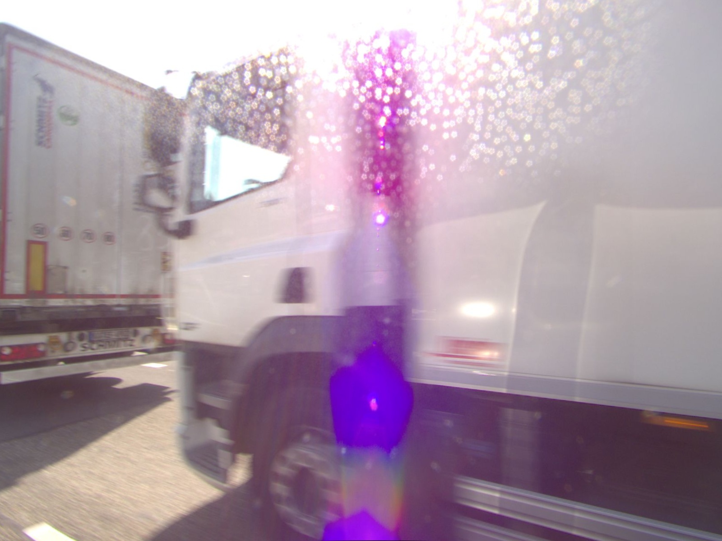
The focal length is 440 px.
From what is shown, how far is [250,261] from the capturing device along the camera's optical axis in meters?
2.43

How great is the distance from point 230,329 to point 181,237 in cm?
69

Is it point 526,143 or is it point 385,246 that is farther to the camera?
point 385,246

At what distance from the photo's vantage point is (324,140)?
2.24 meters

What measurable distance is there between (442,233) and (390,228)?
556 millimetres

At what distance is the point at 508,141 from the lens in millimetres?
1500

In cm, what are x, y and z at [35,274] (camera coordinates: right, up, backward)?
(-353, -5, -490)

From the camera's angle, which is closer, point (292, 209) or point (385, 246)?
point (385, 246)

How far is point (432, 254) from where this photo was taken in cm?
172

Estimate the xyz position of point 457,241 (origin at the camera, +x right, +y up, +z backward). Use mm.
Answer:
(355, 102, -1623)

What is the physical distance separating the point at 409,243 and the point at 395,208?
0.86 feet

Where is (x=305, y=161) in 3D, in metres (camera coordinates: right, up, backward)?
(-0.29, 0.54, -2.32)

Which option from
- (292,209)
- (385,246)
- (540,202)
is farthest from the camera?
(292,209)

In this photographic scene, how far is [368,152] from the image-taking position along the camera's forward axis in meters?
2.23

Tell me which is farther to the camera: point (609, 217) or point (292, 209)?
point (292, 209)

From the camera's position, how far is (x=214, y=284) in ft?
8.59

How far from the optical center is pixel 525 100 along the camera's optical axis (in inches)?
56.5

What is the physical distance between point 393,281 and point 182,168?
5.32 ft

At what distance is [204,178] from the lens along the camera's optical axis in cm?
256

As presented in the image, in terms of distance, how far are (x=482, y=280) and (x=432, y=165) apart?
690mm

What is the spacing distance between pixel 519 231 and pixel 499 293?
22cm

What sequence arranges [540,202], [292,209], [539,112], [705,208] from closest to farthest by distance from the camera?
[705,208] → [540,202] → [539,112] → [292,209]

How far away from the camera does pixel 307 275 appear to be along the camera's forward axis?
2.17 m
